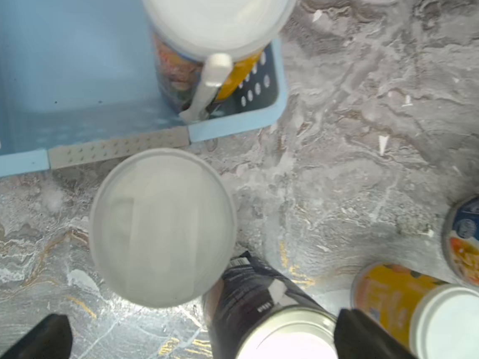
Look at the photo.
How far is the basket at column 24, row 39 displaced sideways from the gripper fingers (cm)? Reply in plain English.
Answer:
Roughly 14.9 centimeters to the left for the basket at column 24, row 39.
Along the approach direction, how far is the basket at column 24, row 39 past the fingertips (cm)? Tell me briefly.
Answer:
Roughly 19.1 centimeters.
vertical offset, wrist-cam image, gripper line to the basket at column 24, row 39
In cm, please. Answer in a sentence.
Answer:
It's 6.7 centimeters up.
